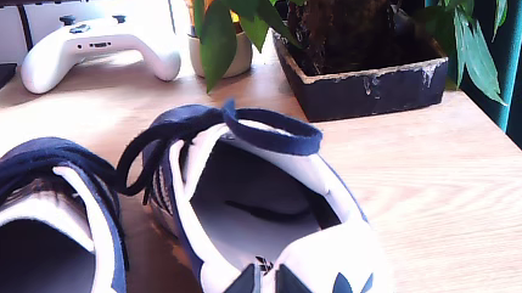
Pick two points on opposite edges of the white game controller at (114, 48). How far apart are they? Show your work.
Physical size ≈ 15.0 cm
Edges: (24, 57), (175, 43)
Size in the image = √((175 - 24)² + (57 - 43)²) = 152 px
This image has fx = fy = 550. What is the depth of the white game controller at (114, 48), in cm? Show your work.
Depth = focal length · physical size / size in the image = 550 · 15.0 / 152 = 54.3 cm
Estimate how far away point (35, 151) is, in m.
0.264
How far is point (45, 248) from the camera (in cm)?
25.1
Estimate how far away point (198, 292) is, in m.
0.304
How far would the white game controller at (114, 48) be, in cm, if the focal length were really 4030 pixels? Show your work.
Depth = focal length · physical size / size in the image = 4030 · 15.0 / 152 = 397.7 cm
